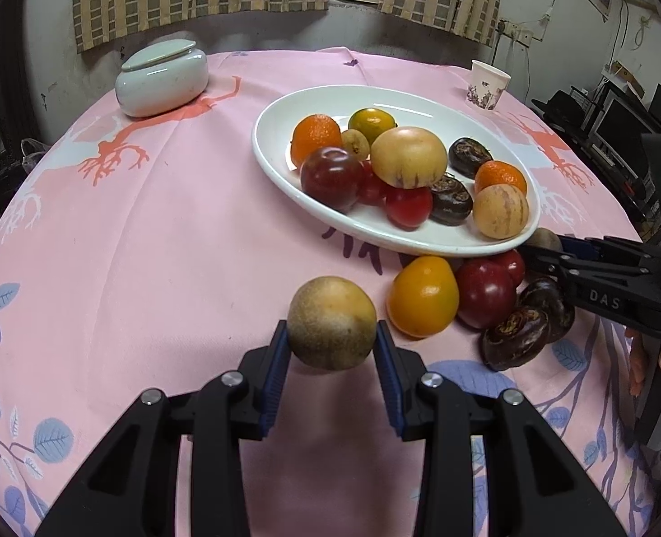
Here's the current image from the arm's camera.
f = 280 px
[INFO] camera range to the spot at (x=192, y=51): 0.247m.
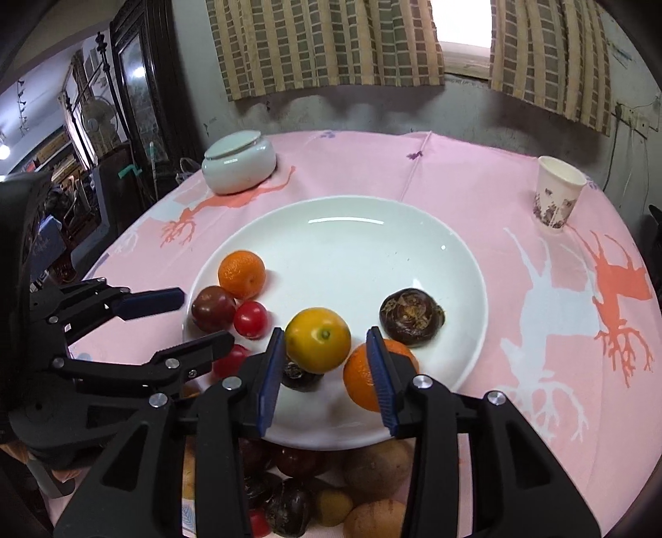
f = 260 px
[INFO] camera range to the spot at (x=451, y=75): 0.594m.
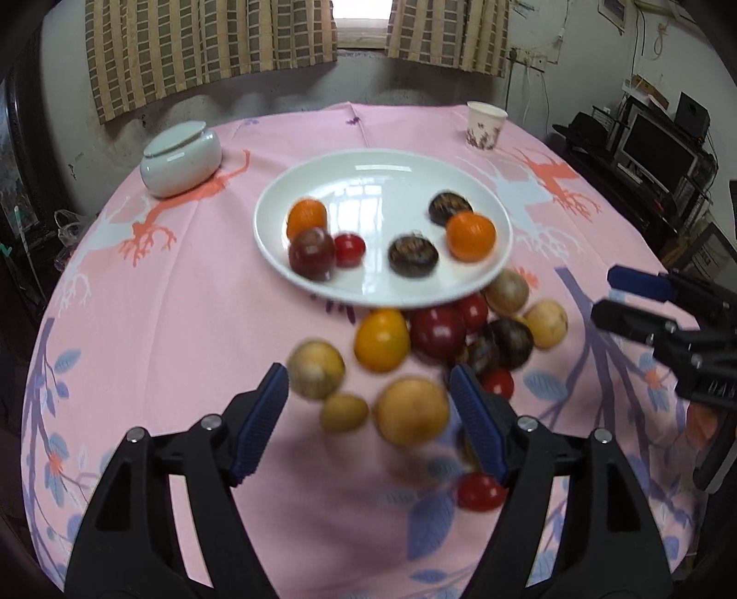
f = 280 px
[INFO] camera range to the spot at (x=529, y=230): 0.303m.
